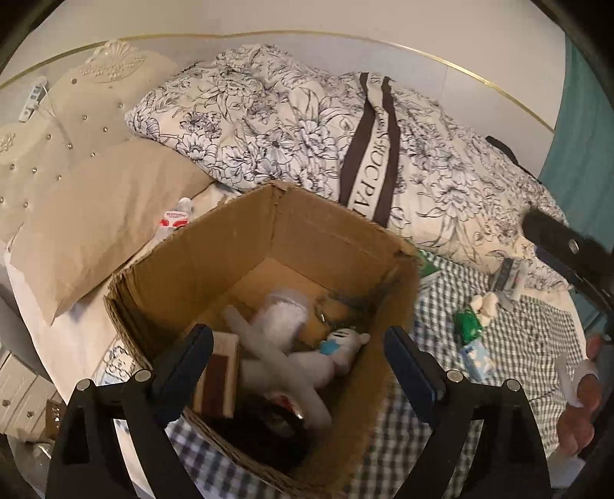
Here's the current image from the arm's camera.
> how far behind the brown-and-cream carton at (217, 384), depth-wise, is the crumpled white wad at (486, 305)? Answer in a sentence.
The additional distance from the camera to the crumpled white wad at (486, 305), beyond the brown-and-cream carton at (217, 384), is 193 millimetres.
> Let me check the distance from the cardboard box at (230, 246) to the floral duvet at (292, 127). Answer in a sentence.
A straight line from the cardboard box at (230, 246) to the floral duvet at (292, 127) would be 352 millimetres long.
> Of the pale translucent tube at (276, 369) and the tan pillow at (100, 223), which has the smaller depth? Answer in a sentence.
Between the pale translucent tube at (276, 369) and the tan pillow at (100, 223), the lens is nearest to the pale translucent tube.
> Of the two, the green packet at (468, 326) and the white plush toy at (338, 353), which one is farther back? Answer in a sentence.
In this photo, of the green packet at (468, 326) and the white plush toy at (338, 353), the more distant one is the green packet.
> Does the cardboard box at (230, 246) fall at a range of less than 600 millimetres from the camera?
yep
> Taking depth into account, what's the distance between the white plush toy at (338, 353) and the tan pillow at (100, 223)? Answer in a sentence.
The real-world distance between the white plush toy at (338, 353) and the tan pillow at (100, 223) is approximately 425 millimetres.
